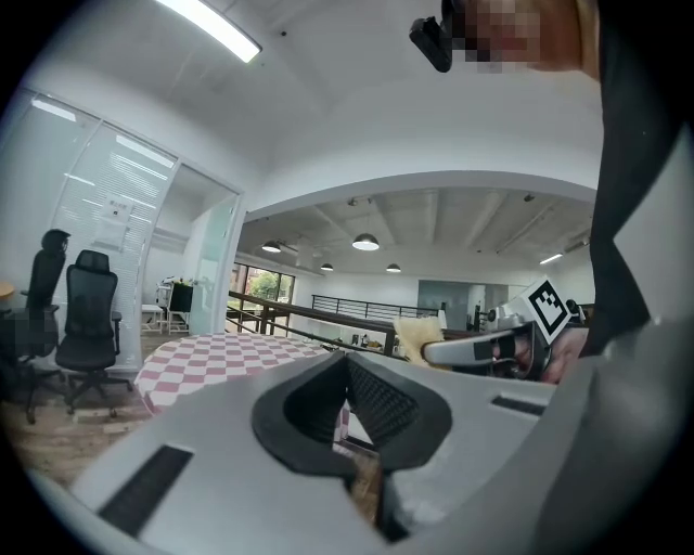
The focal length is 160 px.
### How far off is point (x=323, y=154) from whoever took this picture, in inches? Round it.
About 64 in.

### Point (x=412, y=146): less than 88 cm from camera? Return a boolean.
False

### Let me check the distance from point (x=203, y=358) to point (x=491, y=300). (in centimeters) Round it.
About 778 cm.

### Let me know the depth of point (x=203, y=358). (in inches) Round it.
About 23 in.

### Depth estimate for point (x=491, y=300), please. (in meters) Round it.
About 4.99 m.

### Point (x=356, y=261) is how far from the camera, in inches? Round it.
About 263 in.

